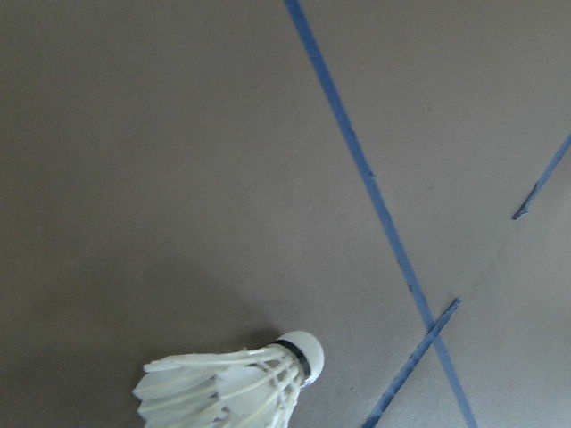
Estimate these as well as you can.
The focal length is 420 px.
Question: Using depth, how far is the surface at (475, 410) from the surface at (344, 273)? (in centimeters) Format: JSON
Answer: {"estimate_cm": 20.8}

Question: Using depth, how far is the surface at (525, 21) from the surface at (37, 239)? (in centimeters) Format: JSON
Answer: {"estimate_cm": 44.6}

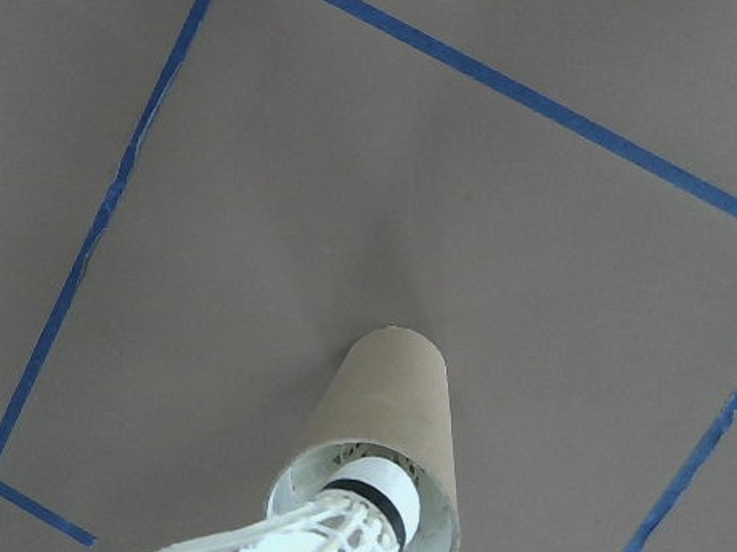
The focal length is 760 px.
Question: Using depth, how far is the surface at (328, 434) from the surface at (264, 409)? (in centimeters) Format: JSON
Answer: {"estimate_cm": 21.3}

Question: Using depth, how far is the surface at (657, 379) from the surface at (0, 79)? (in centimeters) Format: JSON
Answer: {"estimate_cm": 44.5}

